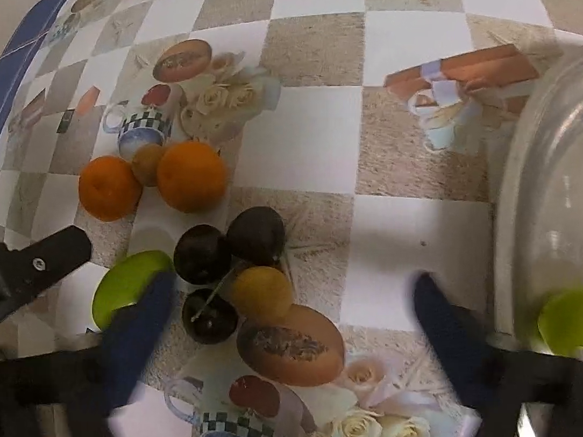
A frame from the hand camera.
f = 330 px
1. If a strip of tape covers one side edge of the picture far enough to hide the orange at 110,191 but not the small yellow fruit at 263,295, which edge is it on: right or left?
left
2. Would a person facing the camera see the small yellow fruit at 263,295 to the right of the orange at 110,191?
no
